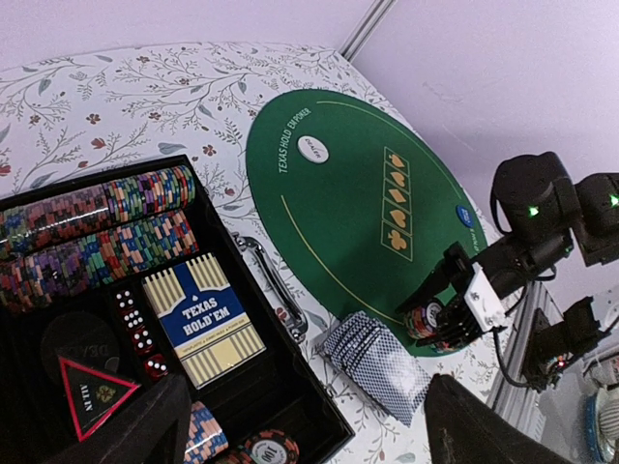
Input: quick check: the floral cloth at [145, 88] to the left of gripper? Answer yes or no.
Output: yes
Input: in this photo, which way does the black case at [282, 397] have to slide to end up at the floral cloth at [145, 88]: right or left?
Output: left
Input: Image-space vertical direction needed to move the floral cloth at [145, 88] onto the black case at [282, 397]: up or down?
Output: down
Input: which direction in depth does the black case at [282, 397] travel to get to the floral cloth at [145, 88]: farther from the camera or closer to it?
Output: farther
